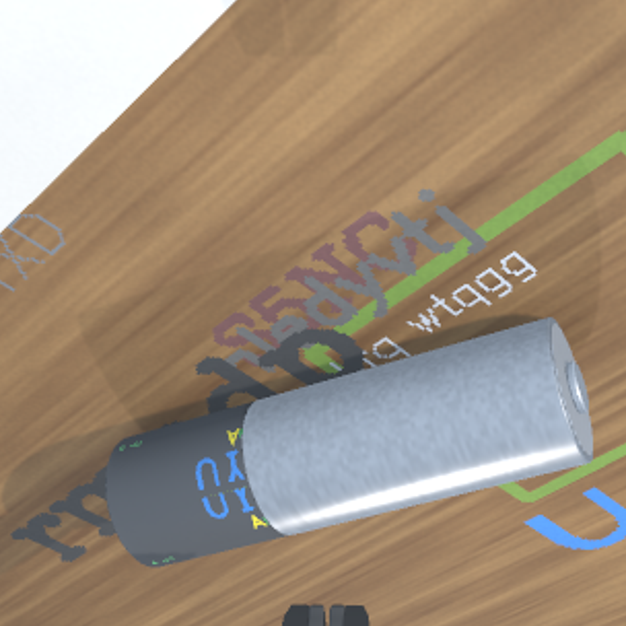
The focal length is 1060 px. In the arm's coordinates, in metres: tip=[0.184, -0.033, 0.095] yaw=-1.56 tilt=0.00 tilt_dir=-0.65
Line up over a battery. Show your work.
Battery: pixel (353, 447)
Spot straight below the gripper: (336, 486)
Offset right in the image ≈ 0.003 m
Offset up in the image ≈ 0.006 m
Image right, in the arm's axes = (cos(yaw), sin(yaw)) = (cos(-1.56), sin(-1.56)) = (0.011, -1.000)
Image up, in the arm's axes = (-sin(yaw), cos(yaw)) = (1.000, 0.011)
Move = offset right × image right + offset up × image up = 0.003 × (0.011, -1.000) + 0.006 × (1.000, 0.011) = (0.006, -0.003) m
Goal = tip + move = (0.184, -0.033) + (0.006, -0.003) = (0.190, -0.036) m
Length of the move = √(0.006² + (-0.003)²) = 0.007 m
Lined up before moving (within 0.02 m)? 0.007 < 0.02, so yes
